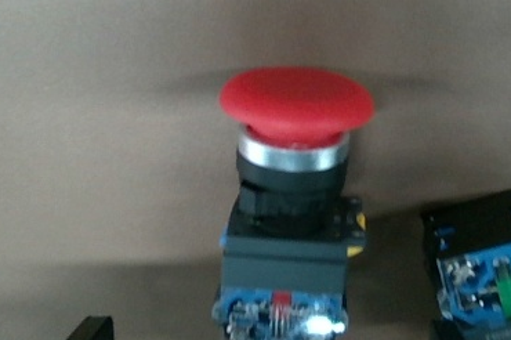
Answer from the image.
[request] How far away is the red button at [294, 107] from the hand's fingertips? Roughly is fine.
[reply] Roughly 0.08 meters
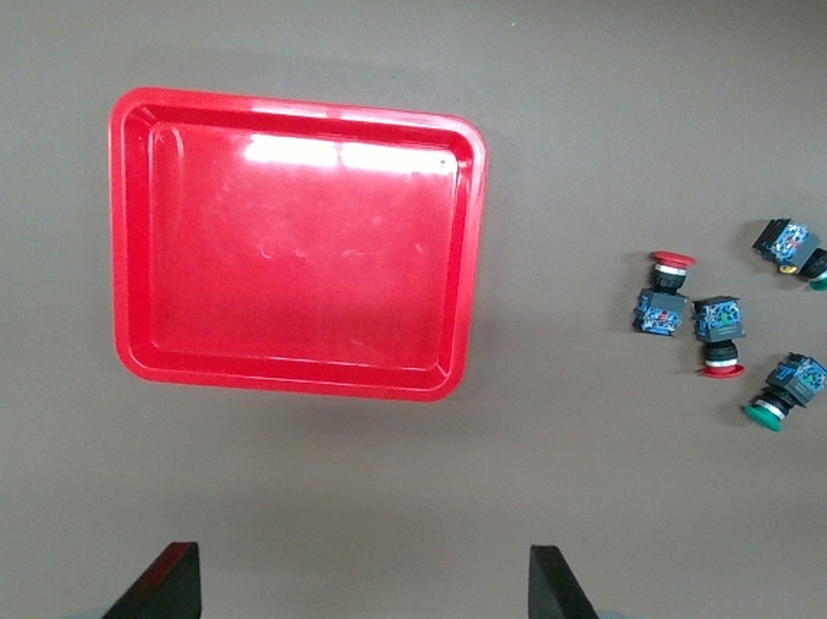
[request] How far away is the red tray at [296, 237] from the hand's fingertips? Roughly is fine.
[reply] Roughly 0.41 meters
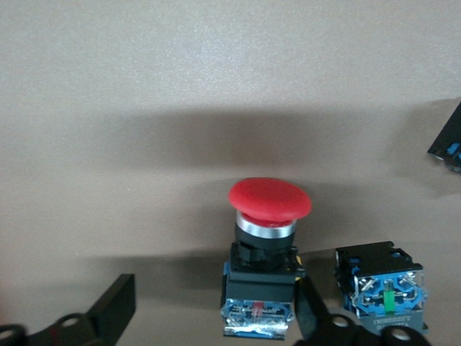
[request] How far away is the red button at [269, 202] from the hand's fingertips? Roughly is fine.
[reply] Roughly 0.07 meters
